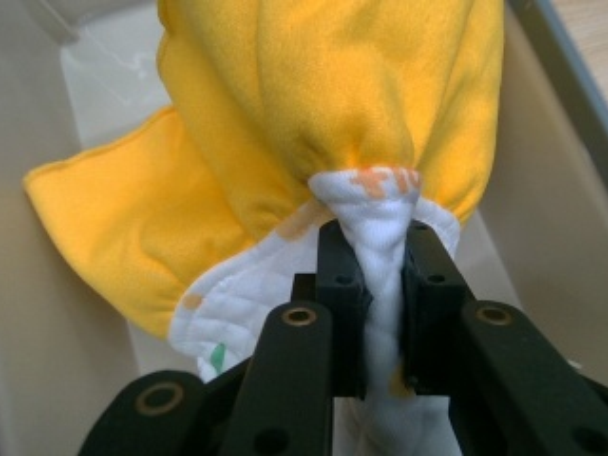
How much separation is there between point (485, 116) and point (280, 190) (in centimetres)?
5.9

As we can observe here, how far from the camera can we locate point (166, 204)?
0.152 metres

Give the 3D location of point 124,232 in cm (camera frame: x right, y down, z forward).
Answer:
(-6.1, 0.2, 14.5)

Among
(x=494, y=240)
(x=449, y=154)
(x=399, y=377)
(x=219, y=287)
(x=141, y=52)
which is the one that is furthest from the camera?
(x=141, y=52)

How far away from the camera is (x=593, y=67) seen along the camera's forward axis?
0.216 m

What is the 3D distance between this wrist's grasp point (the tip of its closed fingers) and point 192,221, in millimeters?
62

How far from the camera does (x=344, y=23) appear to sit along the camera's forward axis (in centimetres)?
7.5

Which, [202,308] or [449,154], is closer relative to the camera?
[449,154]

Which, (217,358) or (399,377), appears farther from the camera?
(217,358)

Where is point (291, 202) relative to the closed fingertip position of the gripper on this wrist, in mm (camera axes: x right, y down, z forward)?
(-20, -15, 2)

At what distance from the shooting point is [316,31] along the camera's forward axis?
7.5 cm

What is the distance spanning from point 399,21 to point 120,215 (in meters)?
0.116

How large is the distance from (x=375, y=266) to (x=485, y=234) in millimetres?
134

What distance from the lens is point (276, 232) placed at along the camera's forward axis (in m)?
0.119

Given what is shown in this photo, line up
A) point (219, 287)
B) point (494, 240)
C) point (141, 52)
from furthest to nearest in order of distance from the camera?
point (141, 52) → point (494, 240) → point (219, 287)

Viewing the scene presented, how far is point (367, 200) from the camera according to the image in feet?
0.250

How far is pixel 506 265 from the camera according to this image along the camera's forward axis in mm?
187

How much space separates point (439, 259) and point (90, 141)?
0.642ft

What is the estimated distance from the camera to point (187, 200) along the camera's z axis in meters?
0.152

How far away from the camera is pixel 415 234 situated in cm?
9.1

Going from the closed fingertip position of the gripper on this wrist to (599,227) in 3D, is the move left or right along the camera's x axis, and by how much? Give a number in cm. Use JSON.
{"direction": "right", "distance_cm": 7.7}

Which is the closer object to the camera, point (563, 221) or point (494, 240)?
point (563, 221)

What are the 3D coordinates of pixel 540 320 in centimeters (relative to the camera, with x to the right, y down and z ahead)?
(10.3, 4.0, 17.2)

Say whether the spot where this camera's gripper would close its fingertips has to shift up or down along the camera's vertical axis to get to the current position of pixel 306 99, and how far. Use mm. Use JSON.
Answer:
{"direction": "up", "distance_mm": 31}

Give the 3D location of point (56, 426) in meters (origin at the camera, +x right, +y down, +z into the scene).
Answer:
(-0.077, 0.062, 0.133)

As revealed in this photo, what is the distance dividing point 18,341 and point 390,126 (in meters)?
0.128

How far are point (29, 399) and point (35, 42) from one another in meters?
0.168
